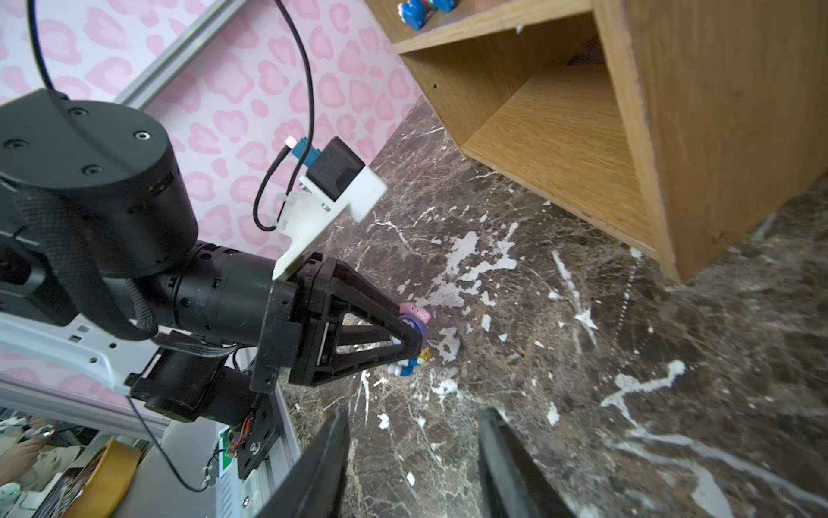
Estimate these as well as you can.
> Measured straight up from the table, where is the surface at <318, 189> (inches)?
Approximately 6.7 in
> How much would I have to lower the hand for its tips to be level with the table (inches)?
Approximately 5.1 in
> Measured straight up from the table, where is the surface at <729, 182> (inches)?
Approximately 2.1 in
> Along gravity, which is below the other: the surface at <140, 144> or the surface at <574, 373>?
The surface at <574, 373>
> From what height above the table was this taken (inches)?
Approximately 8.3 in
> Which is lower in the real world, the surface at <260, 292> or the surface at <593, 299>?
The surface at <593, 299>
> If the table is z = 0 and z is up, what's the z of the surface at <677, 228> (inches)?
Approximately 2.0 in
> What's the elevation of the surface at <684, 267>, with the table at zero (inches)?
Approximately 0.6 in
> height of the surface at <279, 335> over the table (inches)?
Approximately 5.7 in
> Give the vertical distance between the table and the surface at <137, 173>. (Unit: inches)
Approximately 9.2 in
